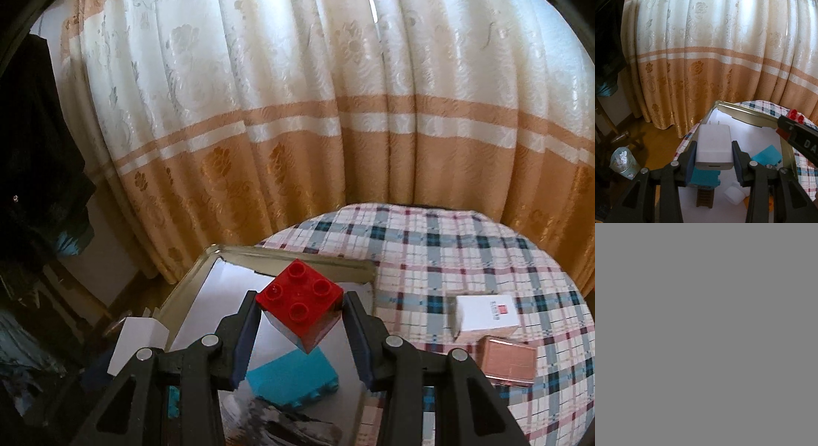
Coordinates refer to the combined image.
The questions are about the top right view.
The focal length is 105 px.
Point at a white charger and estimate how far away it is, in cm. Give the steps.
Position in the image: (713, 147)
Edge pixels: (696, 146), (732, 147)
Apparent size = √((732 − 696)² + (147 − 146)²) = 36 px
Physical size ≈ 3.7 cm
Depth = focal length × physical size / apparent size = 105 × 3.7 / 36 = 10.8 cm
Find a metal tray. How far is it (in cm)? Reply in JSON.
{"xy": [748, 112], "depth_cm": 26.3}
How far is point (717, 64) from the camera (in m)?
0.47
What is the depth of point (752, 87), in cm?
44.0
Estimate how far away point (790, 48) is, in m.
0.27
